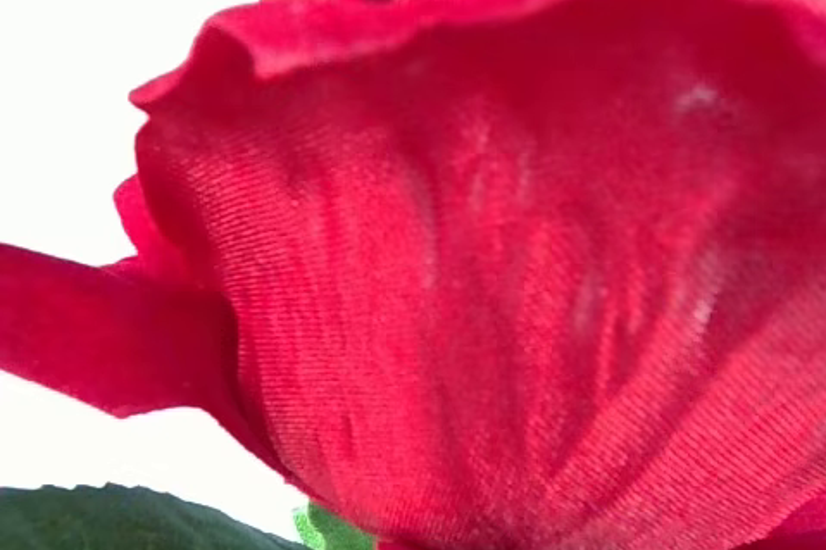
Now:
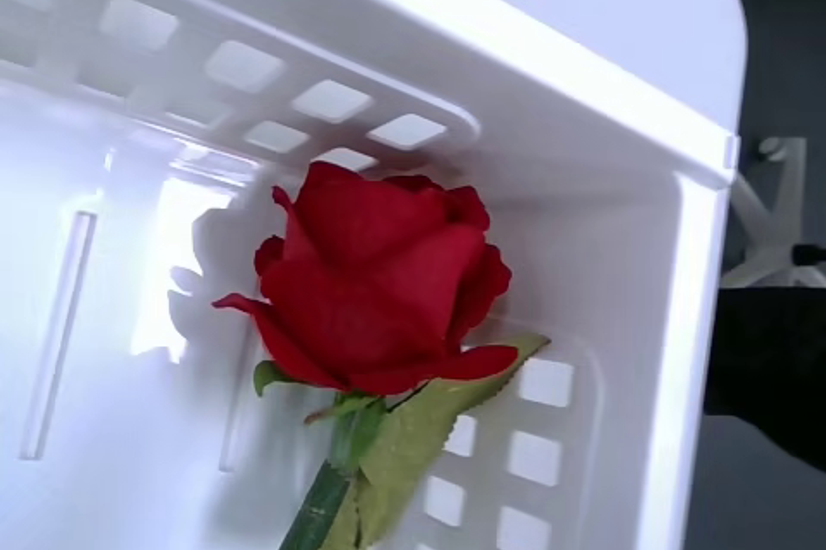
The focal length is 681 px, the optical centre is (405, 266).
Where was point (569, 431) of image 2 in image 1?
out of view
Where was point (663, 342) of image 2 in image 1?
out of view
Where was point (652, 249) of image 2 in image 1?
out of view
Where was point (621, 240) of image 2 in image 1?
out of view
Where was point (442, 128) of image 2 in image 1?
out of view
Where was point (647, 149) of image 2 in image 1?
out of view
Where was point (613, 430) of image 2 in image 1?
out of view
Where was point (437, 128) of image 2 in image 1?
out of view
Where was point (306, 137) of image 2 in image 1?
out of view
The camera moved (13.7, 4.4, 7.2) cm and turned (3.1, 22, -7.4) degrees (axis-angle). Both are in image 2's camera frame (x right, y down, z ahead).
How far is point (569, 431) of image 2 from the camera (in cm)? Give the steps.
In image 1: out of view, so can't triangulate
Depth ≈ 20.7 cm
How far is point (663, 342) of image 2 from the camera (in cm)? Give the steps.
In image 1: out of view, so can't triangulate
Depth ≈ 18.8 cm
